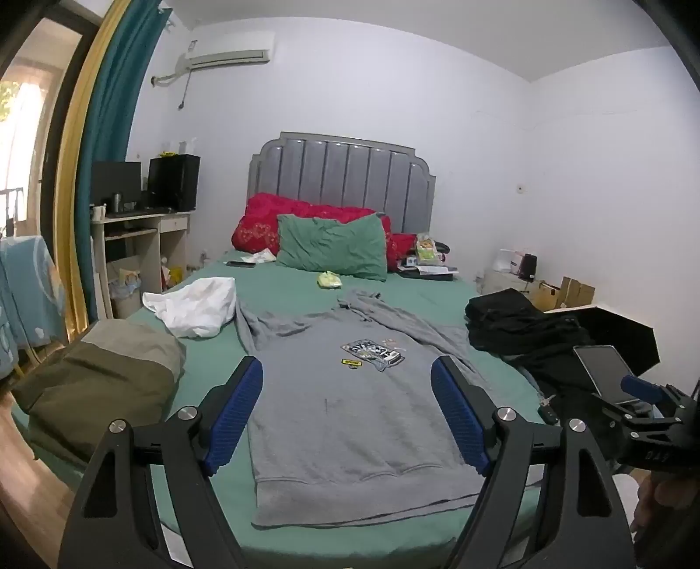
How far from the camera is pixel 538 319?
658 millimetres

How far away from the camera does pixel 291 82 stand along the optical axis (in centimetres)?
171.3

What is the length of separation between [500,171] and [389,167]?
44.78 inches

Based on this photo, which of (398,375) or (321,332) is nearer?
(398,375)

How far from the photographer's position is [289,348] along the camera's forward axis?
665 mm

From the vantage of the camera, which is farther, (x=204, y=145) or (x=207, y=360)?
(x=204, y=145)

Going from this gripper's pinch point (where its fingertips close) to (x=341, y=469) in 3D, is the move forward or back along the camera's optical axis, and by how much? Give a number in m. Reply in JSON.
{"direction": "forward", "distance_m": 0.208}

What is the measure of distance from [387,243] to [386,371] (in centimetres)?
107.1

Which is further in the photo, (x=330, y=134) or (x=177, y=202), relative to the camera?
(x=330, y=134)

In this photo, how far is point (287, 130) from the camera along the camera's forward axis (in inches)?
72.31

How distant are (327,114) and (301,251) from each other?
1216 mm

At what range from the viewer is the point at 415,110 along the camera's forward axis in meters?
1.87

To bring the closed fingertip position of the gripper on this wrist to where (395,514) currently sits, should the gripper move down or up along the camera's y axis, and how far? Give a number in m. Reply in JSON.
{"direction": "down", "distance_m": 0.264}

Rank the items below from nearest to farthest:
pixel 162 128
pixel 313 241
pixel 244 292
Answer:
pixel 244 292 → pixel 313 241 → pixel 162 128

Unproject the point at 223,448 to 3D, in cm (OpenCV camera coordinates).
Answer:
(-4.0, 5.3, 7.1)

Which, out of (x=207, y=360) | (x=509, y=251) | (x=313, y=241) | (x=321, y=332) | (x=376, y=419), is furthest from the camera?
(x=509, y=251)

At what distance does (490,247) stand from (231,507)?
8.676 feet

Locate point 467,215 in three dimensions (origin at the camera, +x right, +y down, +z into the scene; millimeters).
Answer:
(1081, -633, 2183)

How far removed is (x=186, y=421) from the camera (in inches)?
2.71

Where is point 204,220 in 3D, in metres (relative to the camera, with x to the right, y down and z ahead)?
(-1.158, -0.542, 1.967)

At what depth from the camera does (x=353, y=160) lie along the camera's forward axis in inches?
75.65

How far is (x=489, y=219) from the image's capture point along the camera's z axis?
2.21 m

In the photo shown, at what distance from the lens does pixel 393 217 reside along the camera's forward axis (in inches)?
81.90

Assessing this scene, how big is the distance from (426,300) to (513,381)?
2.033 ft

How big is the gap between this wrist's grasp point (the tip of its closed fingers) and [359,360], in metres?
0.53

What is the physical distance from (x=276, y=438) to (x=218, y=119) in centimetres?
230.7

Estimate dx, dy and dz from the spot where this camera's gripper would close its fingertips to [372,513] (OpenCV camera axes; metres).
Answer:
(0.036, 0.264, 0.132)
